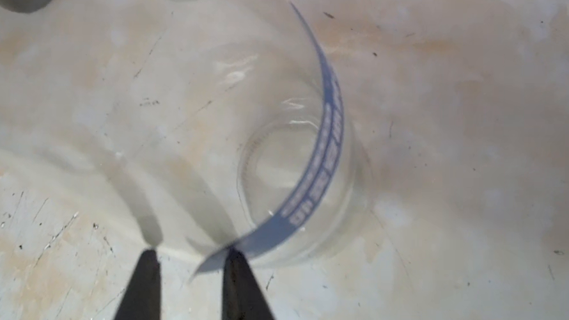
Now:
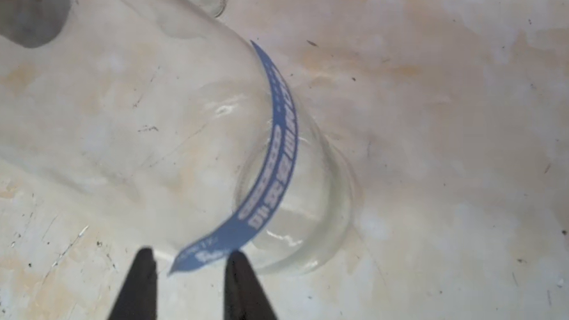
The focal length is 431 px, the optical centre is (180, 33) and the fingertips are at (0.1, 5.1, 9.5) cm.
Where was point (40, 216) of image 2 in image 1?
[32, 196]
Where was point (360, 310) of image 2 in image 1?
[380, 302]
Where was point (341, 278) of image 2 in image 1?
[359, 267]
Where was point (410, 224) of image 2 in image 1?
[436, 211]
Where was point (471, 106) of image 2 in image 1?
[505, 86]
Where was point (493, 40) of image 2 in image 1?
[530, 14]
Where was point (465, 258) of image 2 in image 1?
[496, 249]
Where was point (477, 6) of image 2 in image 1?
out of view
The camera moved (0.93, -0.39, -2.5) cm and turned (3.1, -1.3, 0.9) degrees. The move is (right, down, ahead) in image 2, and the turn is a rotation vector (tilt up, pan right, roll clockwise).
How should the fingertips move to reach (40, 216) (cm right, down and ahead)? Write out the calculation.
In image 1: (32, 196)
Lens distortion: small
Corrected for the turn = (32, 196) rotated by (-3.1, 1.3, -0.9) degrees = (42, 224)
Parallax in y = 224 - 216 = 8 px, too small to triangulate
Estimated depth ≈ 32.5 cm
Right of the camera ≈ -10.6 cm
Down from the camera ≈ 12.9 cm
Offset = (right, down, depth) - fingertips = (-10.6, 12.9, 32.5) - (0.1, 5.1, 9.5) = (-10.7, 7.8, 23.0) cm
Between the fingers? no
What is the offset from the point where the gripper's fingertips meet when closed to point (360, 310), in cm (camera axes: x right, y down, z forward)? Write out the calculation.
In image 1: (380, 302)
Lens distortion: small
Corrected for the turn = (380, 302) rotated by (-3.1, 1.3, -0.9) degrees = (404, 335)
Parallax in x = 404 - 360 = 44 px
Pixels from centre = 404 - 180 = 224 px
Depth = (focal length * move right - pixels from centre * move ahead) / parallax = (431 * 0.93 - 224 * (-2.5)) / 44 = (400.83 - (-560)) / 44 = 960.83 / 44 = 21.8 cm
Right of the camera ≈ 9.1 cm
Down from the camera ≈ 13.1 cm
Offset = (right, down, depth) - fingertips = (9.1, 13.1, 21.8) - (0.1, 5.1, 9.5) = (9.0, 8.0, 12.3) cm
Between the fingers? no
